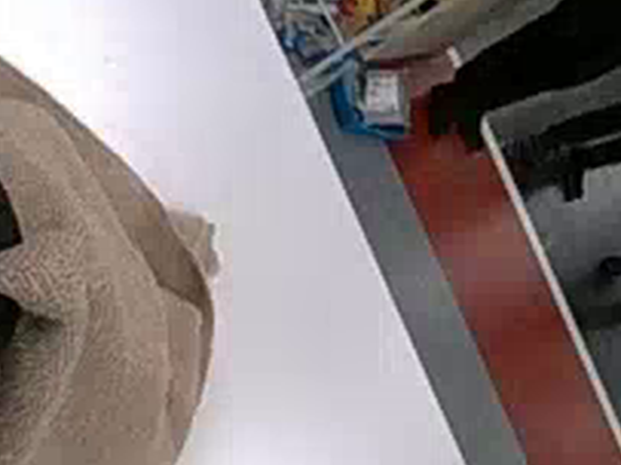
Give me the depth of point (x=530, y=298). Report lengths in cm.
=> About 286 centimeters
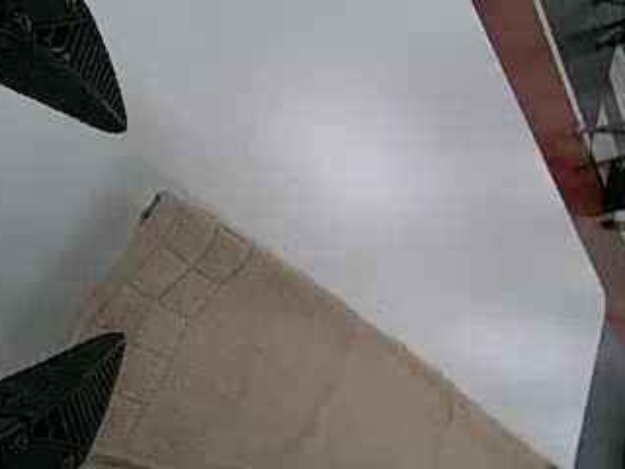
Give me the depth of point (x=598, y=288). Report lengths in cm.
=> About 87 centimeters
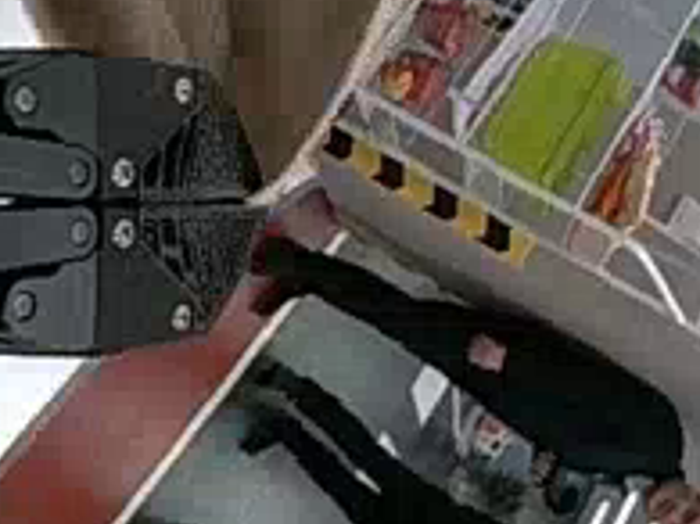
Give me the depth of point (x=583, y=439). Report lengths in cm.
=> About 245 centimeters
